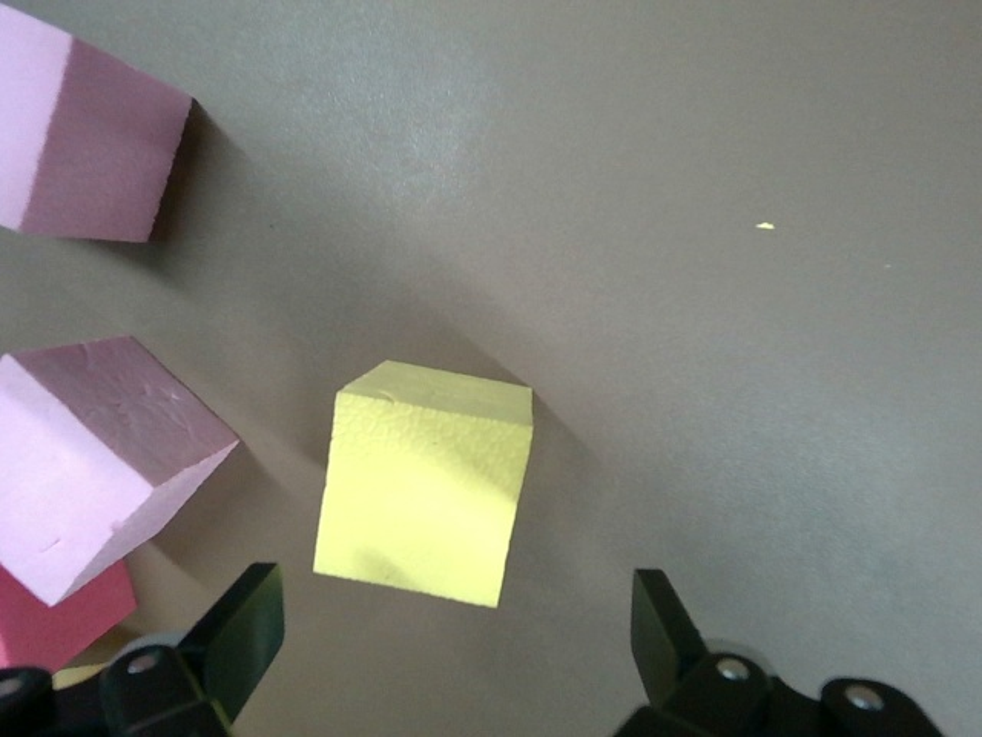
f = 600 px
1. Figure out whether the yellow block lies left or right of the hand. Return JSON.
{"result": "left"}
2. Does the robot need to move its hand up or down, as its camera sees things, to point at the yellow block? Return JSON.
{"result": "up"}
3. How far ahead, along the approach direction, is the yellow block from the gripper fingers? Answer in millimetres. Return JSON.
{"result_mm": 18}
